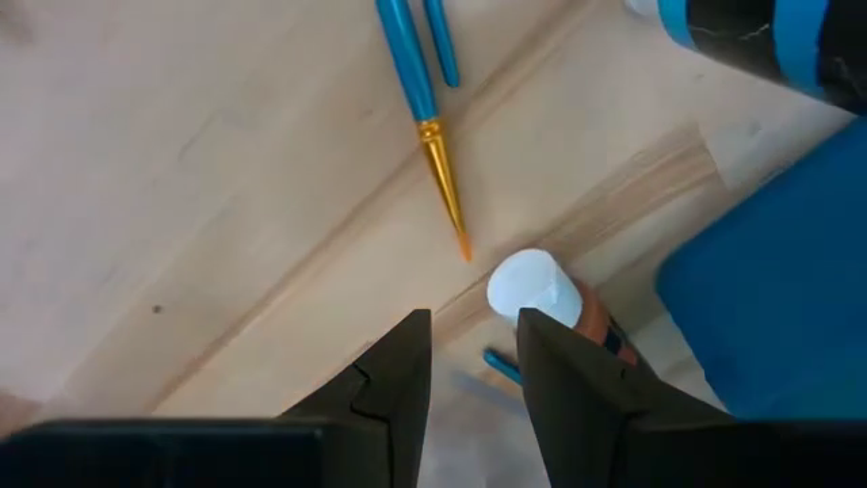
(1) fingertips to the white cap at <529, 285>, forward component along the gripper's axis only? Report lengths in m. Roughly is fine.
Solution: 0.04m
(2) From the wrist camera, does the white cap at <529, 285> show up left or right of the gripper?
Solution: Right
